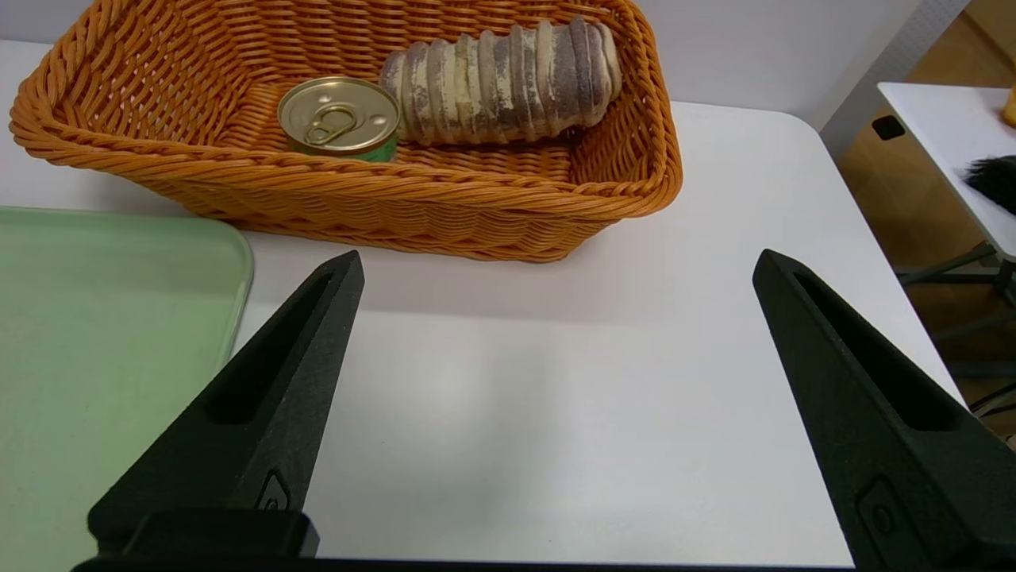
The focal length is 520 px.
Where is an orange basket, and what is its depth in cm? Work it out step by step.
Position in the image: (635, 183)
Edges: (10, 131), (675, 131)
Apparent span = 675 - 10 = 665 px
Physical span ≈ 29.5 cm
Distance = focal length * physical span / apparent span = 520 * 29.5 / 665 = 23.1 cm
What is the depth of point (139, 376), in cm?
24.7
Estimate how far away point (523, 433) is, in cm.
26.0
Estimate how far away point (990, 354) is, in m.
1.267
